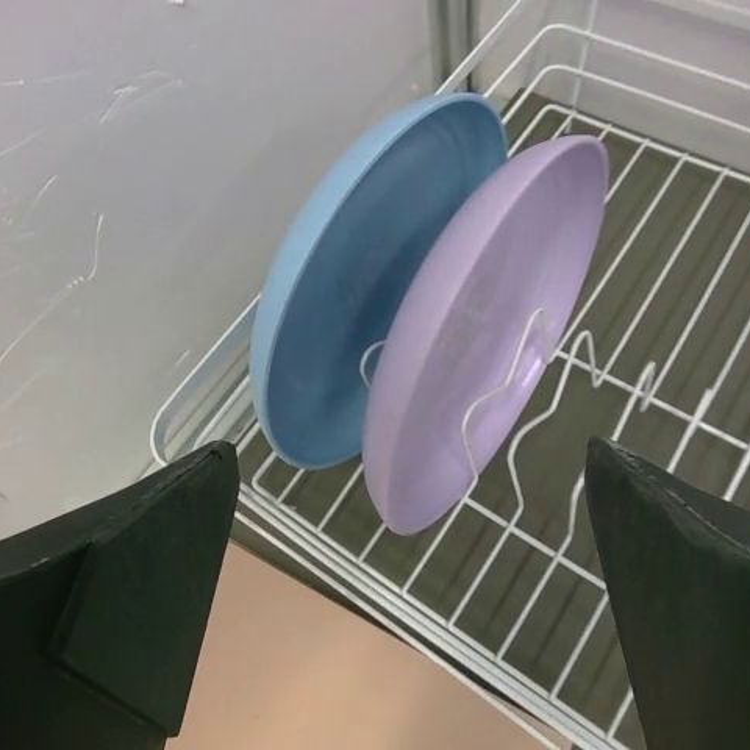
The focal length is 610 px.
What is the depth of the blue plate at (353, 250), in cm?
26.5
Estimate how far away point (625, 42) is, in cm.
42.7
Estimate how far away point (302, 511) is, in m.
0.368
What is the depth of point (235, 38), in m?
0.337
